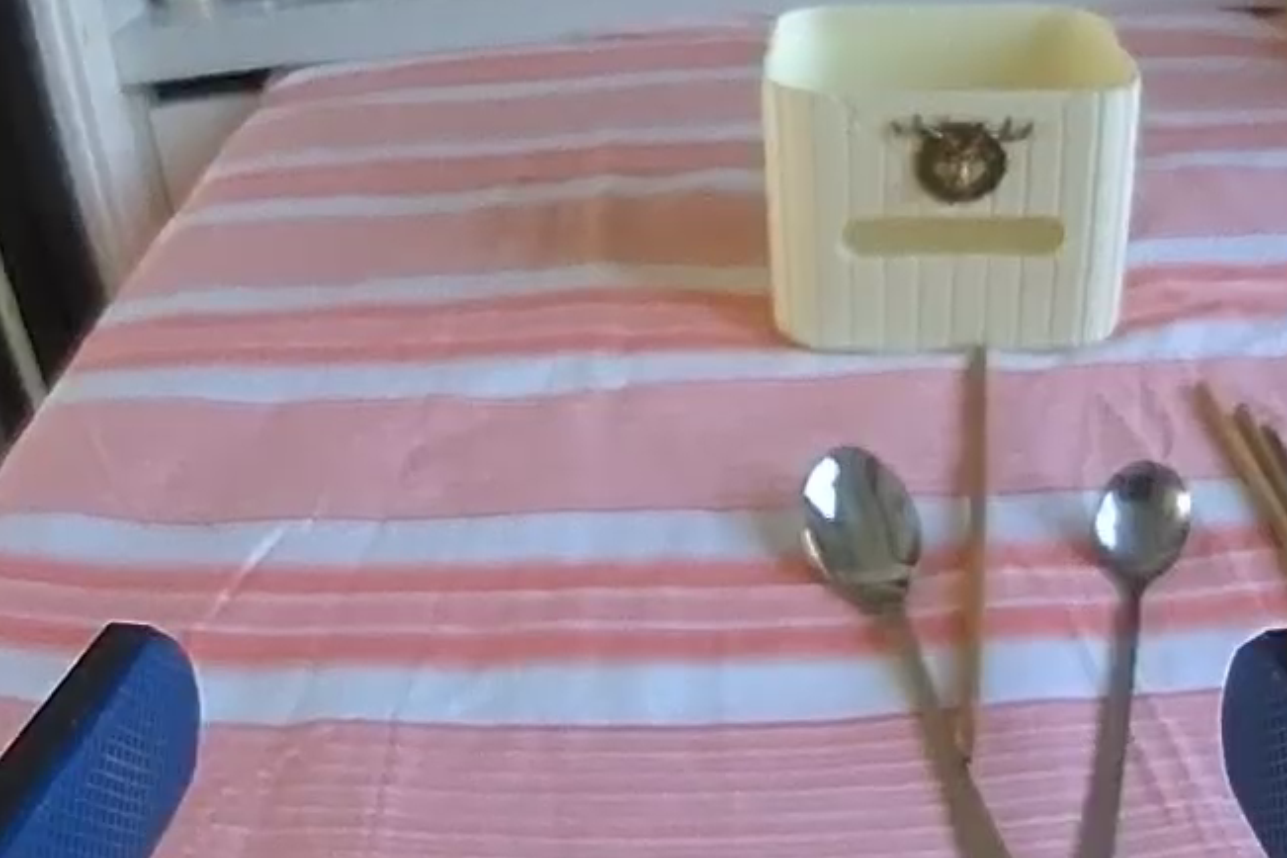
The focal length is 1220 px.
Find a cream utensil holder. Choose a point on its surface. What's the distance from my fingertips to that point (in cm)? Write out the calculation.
Where the fingertips would meet: pixel (702, 606), depth ≈ 13.1 cm
Cream utensil holder: pixel (940, 153), depth ≈ 49.2 cm
Forward = object depth - fingertip depth = 49.2 - 13.1 = 36.1 cm
Right of the fingertips ≈ 9.6 cm
Down from the fingertips ≈ -9.0 cm
Straight-line distance = √(forward² + right² + down²) = √(36.1² + 9.6² + (-9.0)²) = 38.4 cm
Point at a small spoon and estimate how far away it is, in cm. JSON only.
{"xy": [1137, 528], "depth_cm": 40.8}
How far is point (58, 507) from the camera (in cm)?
46.4
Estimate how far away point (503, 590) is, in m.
0.420
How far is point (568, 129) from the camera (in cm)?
79.1
